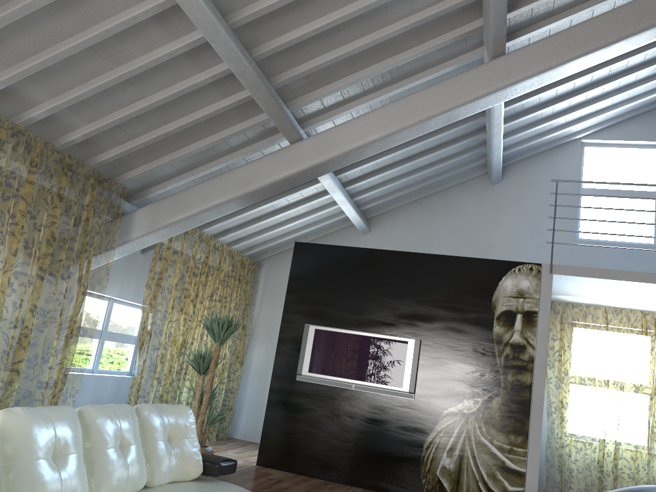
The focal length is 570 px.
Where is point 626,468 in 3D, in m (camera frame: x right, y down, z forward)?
(5.78, 4.32, 11.02)

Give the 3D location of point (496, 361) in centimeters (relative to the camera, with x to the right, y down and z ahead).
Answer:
(176, 121, 595)

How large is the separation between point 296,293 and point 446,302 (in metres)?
1.75

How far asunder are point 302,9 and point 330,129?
132 centimetres

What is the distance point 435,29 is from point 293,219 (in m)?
3.55

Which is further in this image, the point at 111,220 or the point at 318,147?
the point at 111,220

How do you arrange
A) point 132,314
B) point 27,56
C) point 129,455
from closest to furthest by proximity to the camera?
1. point 129,455
2. point 27,56
3. point 132,314

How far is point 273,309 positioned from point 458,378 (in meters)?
3.41

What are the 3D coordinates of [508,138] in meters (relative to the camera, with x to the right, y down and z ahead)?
(2.31, -1.38, 7.27)

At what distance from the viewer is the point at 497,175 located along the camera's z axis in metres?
7.81

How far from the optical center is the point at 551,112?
709 centimetres

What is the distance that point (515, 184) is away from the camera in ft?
26.4

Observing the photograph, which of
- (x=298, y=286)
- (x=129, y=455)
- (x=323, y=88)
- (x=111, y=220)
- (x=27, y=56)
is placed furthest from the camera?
(x=111, y=220)

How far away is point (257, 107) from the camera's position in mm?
5216

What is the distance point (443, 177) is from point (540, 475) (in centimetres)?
401

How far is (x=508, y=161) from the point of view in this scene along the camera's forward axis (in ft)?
26.5

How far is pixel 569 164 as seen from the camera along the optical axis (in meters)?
7.92

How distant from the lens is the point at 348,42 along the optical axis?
474cm

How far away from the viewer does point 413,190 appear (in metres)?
8.14

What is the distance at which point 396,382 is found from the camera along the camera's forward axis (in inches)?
241

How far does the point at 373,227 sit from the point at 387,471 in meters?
3.64

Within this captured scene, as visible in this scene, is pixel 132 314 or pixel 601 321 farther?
pixel 601 321

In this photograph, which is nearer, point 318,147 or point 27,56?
point 27,56
